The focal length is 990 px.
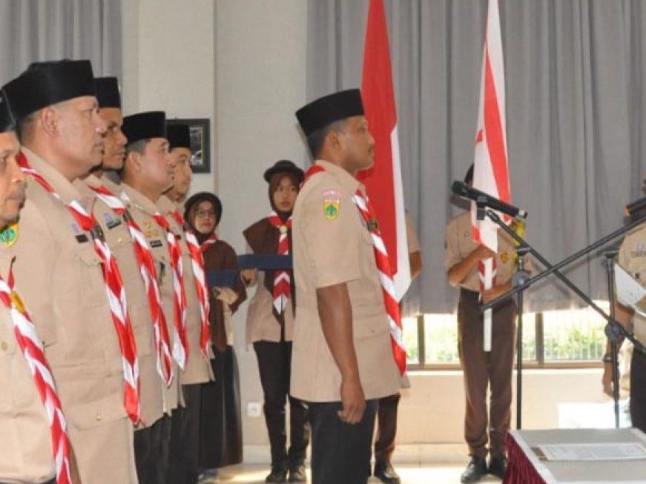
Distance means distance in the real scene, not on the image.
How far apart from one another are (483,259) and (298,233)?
7.76 ft

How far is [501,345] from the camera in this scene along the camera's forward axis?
561 cm

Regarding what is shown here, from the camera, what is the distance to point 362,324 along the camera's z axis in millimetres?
3253

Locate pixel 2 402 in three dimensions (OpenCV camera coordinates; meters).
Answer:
(-0.60, 0.30, 1.88)

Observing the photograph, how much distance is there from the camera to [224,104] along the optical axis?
637 centimetres

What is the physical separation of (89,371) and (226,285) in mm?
2866

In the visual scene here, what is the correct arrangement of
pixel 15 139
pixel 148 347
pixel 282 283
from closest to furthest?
pixel 15 139 < pixel 148 347 < pixel 282 283

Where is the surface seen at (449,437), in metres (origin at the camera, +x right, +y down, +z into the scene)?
(0.80, 1.24, 6.19)

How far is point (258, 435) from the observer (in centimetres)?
628

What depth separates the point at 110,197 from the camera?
10.0ft

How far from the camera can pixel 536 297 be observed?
6.05 meters

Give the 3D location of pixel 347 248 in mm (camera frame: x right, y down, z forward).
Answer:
(78, 21, 3142)

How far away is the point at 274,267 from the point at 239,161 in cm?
112

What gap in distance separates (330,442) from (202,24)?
3553mm

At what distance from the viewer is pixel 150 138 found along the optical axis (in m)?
3.55

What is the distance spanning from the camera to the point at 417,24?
6174 millimetres

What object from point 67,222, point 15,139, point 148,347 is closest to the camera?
point 15,139

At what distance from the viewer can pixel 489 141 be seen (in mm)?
4905

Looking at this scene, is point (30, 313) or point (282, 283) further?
point (282, 283)

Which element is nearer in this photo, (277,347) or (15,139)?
(15,139)

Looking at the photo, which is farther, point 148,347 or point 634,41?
point 634,41

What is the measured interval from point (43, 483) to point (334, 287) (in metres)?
1.35

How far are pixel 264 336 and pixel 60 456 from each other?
11.6 ft
